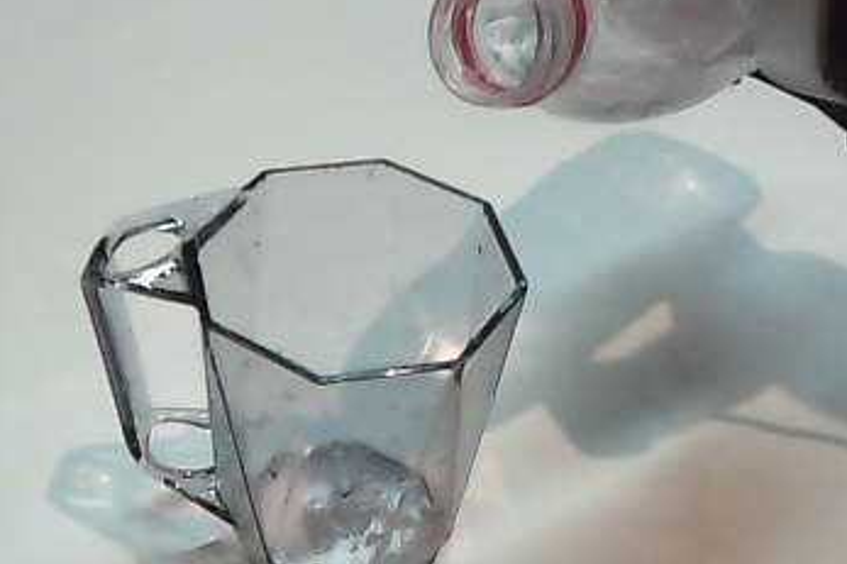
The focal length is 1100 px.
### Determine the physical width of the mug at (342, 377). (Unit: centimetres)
10.6 cm

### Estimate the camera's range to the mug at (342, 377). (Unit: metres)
0.243 m

